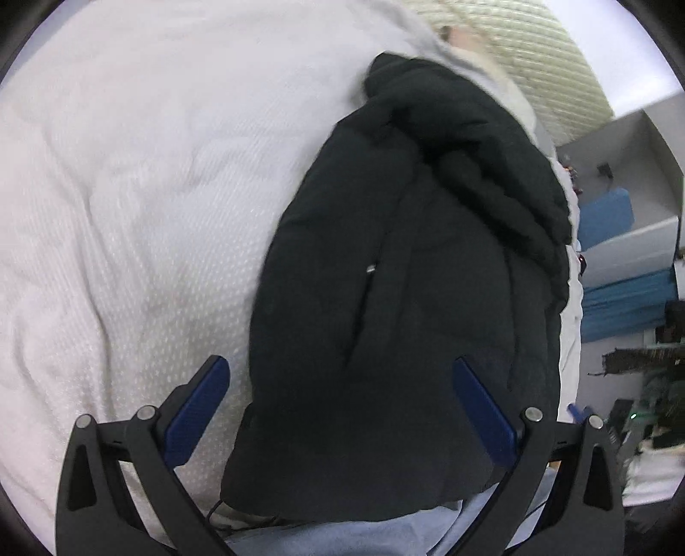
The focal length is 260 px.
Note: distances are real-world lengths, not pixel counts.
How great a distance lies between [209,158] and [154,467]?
0.651ft

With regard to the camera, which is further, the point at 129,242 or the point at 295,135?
the point at 295,135

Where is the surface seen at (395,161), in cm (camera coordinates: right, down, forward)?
(4.7, -10.0, 20.3)

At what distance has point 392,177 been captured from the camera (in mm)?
196

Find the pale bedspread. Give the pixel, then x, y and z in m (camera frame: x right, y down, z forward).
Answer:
(128,213), at (-0.143, -0.045, 0.132)

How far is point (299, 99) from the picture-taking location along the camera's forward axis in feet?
0.725

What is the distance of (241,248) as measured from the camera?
6.63 inches

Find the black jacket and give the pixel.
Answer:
[407,299]

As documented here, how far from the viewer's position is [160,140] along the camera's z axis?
152mm

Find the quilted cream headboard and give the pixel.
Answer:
(534, 56)

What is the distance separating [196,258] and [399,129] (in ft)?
0.716

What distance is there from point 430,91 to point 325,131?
0.124 meters

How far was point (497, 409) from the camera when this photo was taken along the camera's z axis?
0.233 ft

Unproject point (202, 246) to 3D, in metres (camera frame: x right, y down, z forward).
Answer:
(-0.090, -0.022, 0.155)

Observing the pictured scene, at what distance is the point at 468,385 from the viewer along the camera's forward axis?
9.5 cm

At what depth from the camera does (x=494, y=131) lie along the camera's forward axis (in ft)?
0.704

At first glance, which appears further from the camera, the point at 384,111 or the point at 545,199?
the point at 545,199

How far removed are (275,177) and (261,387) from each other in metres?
0.155

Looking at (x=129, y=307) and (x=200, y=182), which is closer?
(x=129, y=307)

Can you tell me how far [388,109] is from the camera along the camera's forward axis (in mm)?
226
